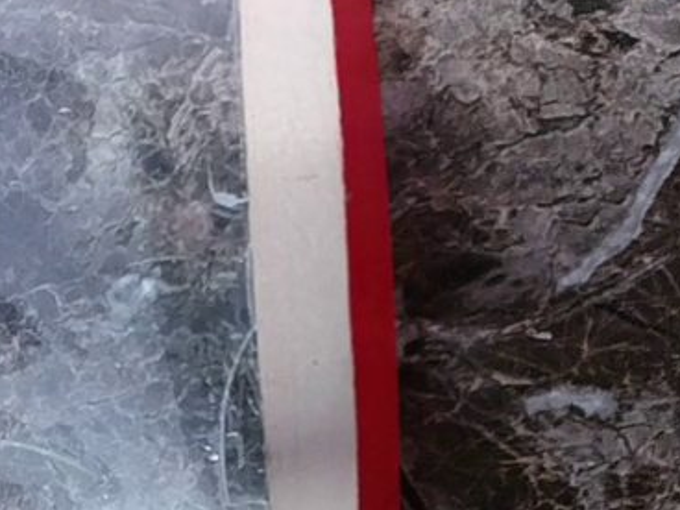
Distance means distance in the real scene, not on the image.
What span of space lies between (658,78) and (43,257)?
0.13 metres

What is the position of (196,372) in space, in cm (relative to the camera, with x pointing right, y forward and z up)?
(-2.8, 12.1, -2.3)

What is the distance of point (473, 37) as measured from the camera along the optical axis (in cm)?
10.2

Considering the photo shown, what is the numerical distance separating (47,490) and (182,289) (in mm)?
68

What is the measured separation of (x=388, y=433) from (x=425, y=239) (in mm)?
32

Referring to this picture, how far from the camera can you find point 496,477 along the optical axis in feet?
0.33

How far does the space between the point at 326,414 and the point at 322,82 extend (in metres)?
0.05

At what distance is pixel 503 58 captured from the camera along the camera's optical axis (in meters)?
0.10

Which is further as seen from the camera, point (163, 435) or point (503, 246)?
point (163, 435)

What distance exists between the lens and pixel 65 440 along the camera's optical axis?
0.445 ft

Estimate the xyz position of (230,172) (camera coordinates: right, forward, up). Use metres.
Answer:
(-0.021, 0.119, 0.016)

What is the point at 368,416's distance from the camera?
0.10 meters

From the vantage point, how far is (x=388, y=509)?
0.326 feet

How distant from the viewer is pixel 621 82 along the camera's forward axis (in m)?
0.09

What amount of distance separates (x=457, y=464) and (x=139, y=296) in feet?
0.24

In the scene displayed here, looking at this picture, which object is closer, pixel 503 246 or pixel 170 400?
pixel 503 246

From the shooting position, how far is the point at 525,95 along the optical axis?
9.9 centimetres

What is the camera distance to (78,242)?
13.4cm

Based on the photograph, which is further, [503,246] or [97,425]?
[97,425]

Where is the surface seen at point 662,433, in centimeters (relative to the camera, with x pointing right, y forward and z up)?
(5.2, 8.9, -2.7)
